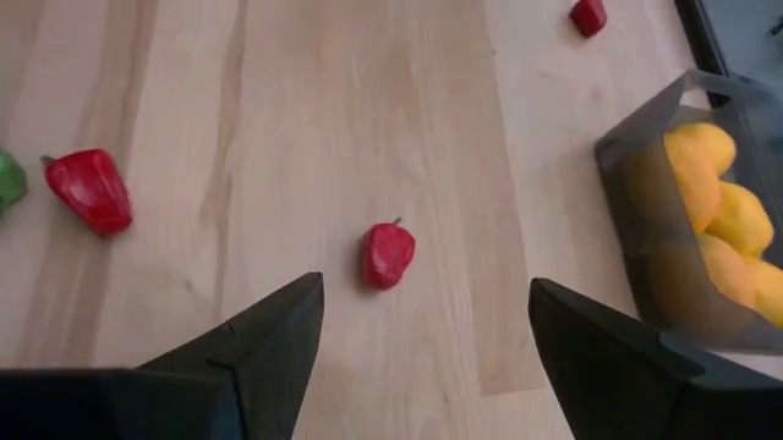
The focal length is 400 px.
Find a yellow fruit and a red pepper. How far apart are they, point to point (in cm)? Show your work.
Yellow fruit: pixel (713, 141), depth ~ 31.6 cm
Red pepper: pixel (82, 176), depth ~ 16.2 cm
Difference in the image plane ~ 39.0 cm
Depth difference = 31.6 - 16.2 = 15.4 cm
Distance = sqrt(difference in the image plane**2 + depth difference**2) = sqrt(39.0**2 + 15.4**2) = 41.9 cm
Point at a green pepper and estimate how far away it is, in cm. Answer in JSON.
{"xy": [12, 172], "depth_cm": 16.1}
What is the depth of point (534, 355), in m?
0.249
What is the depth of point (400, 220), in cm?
24.1
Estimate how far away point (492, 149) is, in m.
0.290
